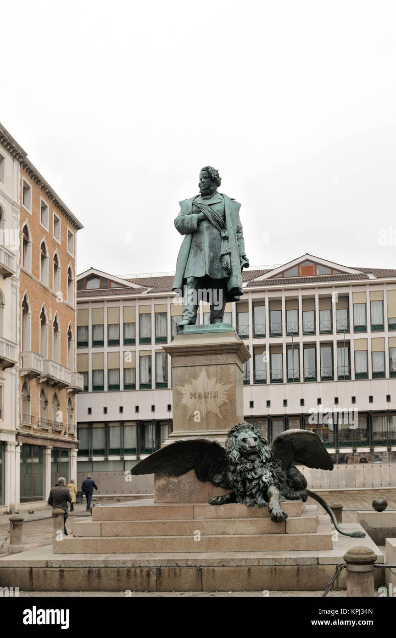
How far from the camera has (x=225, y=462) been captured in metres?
10.9

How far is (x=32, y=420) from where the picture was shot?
4112cm

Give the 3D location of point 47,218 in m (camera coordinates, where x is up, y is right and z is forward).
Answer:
(5.68, -8.51, 44.94)

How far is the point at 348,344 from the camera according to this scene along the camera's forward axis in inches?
2334

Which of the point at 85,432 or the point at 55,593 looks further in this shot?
the point at 85,432

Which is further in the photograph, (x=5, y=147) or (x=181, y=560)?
(x=5, y=147)

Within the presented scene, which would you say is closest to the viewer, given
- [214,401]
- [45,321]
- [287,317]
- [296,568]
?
[296,568]

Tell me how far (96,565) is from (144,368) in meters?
51.6

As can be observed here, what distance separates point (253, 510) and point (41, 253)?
35.2 metres

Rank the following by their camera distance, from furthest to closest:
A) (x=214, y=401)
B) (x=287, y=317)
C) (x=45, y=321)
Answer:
(x=287, y=317)
(x=45, y=321)
(x=214, y=401)

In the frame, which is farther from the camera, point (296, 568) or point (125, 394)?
point (125, 394)

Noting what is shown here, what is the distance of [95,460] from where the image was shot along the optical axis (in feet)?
197

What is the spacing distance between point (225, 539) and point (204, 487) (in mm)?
1270

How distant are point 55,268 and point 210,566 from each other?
3938cm

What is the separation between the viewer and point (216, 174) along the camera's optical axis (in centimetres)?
1346

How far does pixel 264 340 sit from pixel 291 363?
265 centimetres

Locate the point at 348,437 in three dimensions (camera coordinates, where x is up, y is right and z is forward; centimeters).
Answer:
(-859, 1093, 5775)

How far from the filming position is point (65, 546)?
408 inches

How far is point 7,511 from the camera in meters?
36.4

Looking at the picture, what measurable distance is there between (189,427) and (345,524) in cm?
298

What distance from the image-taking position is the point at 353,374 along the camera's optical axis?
5812 cm

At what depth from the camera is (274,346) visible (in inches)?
2370

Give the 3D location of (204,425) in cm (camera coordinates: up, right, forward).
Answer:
(-159, 10, 1191)
